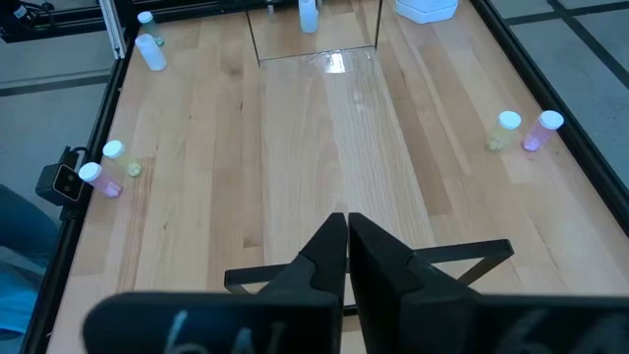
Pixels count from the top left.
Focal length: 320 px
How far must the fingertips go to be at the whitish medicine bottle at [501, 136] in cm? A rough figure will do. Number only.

42

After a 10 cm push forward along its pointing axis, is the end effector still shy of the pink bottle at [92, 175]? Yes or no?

Yes

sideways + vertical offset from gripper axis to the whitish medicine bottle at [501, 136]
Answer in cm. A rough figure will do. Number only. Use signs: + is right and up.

(25, -5)

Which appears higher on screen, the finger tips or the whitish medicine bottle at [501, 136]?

The whitish medicine bottle at [501, 136]

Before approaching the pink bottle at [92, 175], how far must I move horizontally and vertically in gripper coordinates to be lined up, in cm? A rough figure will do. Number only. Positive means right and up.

(-31, -10)

